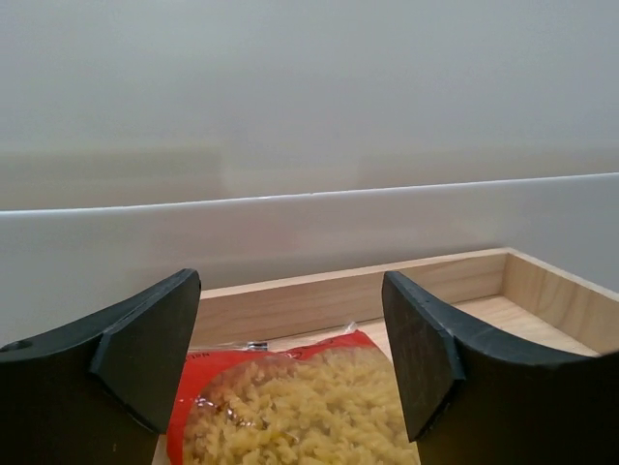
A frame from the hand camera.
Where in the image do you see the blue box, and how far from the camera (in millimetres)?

I can't find the blue box in this picture.

